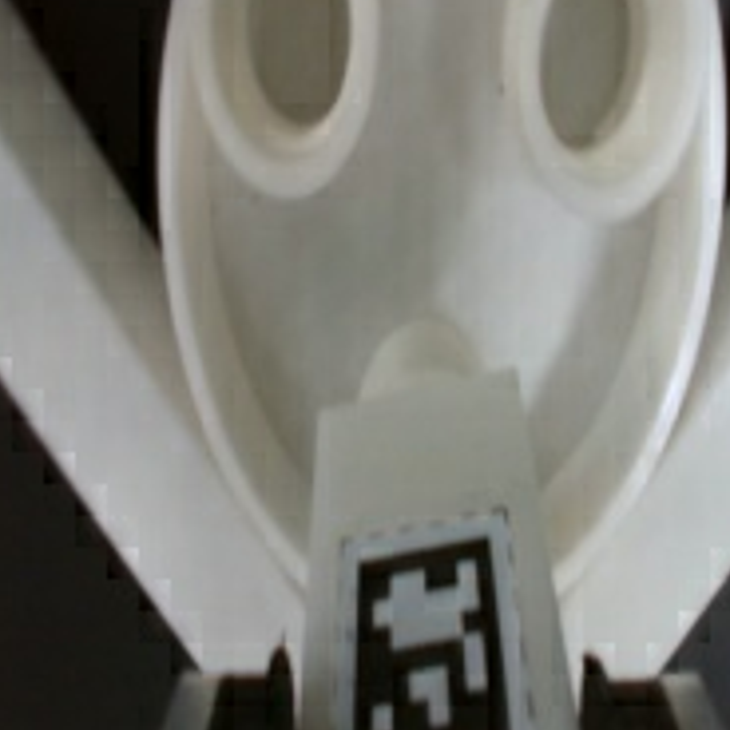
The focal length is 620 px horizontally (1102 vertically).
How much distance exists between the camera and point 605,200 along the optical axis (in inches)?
4.38

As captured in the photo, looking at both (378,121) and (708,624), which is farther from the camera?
(708,624)

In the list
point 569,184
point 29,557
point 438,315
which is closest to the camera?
point 569,184

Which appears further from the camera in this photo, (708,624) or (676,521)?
(708,624)

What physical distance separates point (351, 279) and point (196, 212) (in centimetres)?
3.3

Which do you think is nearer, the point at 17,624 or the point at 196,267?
the point at 196,267

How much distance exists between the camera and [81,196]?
5.11 inches

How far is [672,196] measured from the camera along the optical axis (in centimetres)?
11.9

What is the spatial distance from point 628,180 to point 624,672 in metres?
0.057

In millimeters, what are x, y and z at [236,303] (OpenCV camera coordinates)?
(-28, -7, 137)

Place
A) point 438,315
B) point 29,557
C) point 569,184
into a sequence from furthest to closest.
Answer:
point 29,557 > point 438,315 > point 569,184

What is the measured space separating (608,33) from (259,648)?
0.100 meters

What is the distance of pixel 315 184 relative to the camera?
115 mm

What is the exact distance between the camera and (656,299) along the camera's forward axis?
12.3 centimetres

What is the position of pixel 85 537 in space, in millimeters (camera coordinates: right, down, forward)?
(-68, 24, 157)

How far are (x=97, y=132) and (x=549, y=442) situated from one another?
0.352ft

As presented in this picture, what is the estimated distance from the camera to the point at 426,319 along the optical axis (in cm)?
13.8

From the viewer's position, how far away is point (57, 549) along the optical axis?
158 mm

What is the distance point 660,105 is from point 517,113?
0.026m

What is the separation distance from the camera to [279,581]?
0.127 meters

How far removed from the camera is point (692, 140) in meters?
0.113

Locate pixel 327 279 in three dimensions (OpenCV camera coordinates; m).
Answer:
(-0.008, -0.010, 0.137)

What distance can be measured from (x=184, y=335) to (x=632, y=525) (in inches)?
3.50
